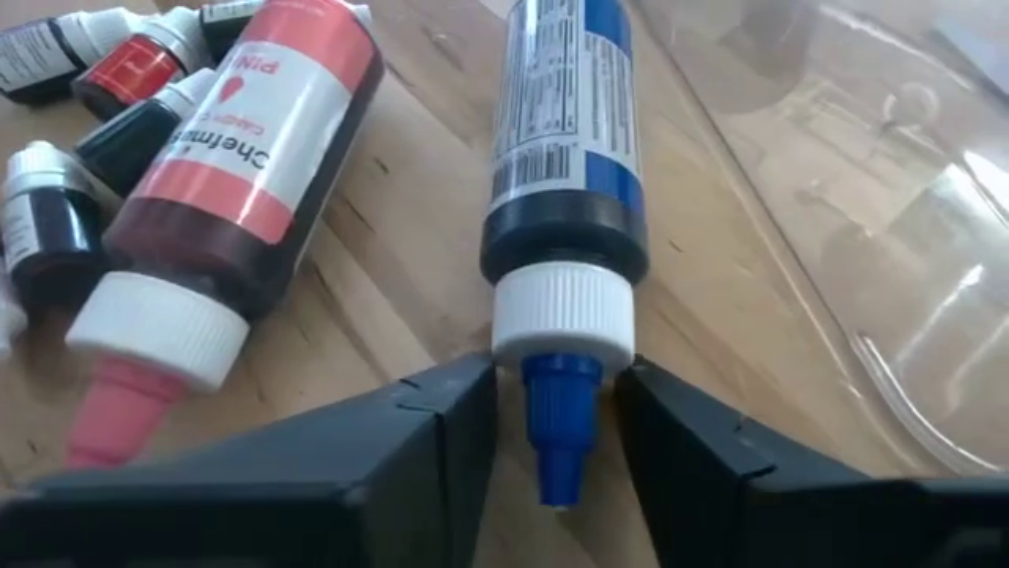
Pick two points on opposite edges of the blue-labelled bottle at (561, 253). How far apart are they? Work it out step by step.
Real size ≈ 3.1 cm
Edge pixels: (481, 253), (647, 253)
Apparent size = 647 − 481 = 166 px
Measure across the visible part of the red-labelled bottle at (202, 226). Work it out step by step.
Real size ≈ 3.6 cm
Edge pixels: (140, 184), (286, 284)
Apparent size = √((286 − 140)² + (284 − 184)²) = 177 px
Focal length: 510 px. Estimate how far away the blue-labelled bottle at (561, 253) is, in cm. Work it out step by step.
Distance from the camera = focal length × real size / apparent size = 510 × 3.1 / 166 = 9.5 cm
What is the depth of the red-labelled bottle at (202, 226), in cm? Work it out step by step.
Distance from the camera = focal length × real size / apparent size = 510 × 3.6 / 177 = 10.4 cm
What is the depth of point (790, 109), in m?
0.152
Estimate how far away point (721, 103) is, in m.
0.154
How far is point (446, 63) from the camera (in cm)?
16.7
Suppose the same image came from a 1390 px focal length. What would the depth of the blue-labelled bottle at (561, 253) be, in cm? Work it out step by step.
Distance from the camera = focal length × real size / apparent size = 1390 × 3.1 / 166 = 26.0 cm
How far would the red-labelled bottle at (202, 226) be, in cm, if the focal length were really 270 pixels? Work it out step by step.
Distance from the camera = focal length × real size / apparent size = 270 × 3.6 / 177 = 5.5 cm
